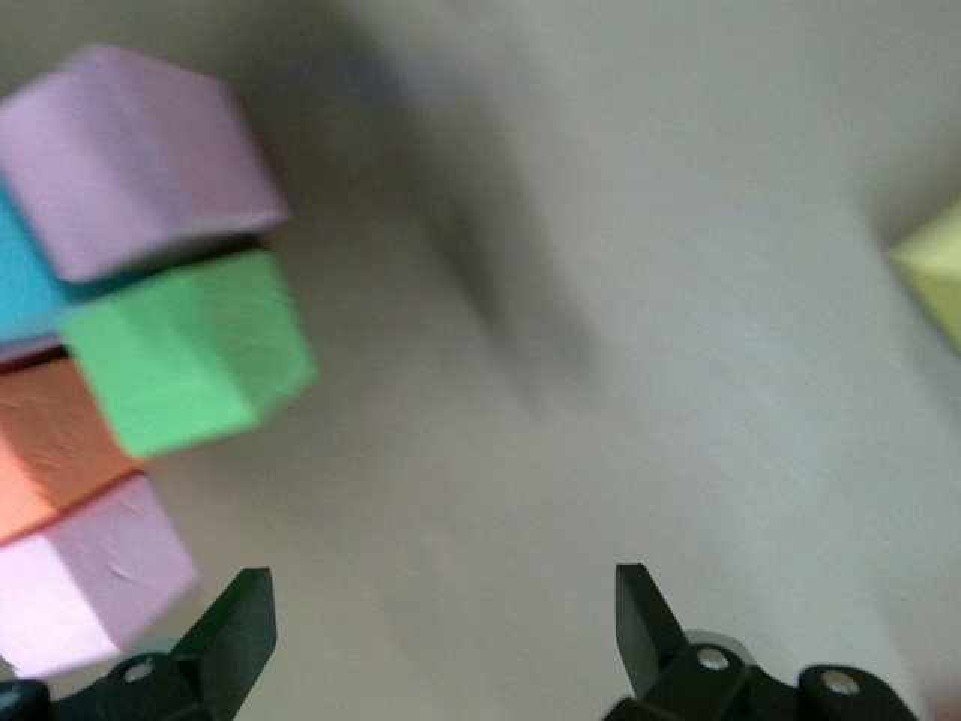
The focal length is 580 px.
gripper approach distance the green block @ (x=191, y=353) (centimetres) = 5.2
the orange block @ (x=62, y=457) lateral position vs fingertips (centimetres) = 17.4 left
fingers to the orange block @ (x=62, y=457) forward along the approach axis (centimetres) = 9.2
Image vertical correction to aim the fingers at the green block @ (x=191, y=353) = up
sideways alignment to the green block @ (x=191, y=353) (centimetres) = 9.4 left
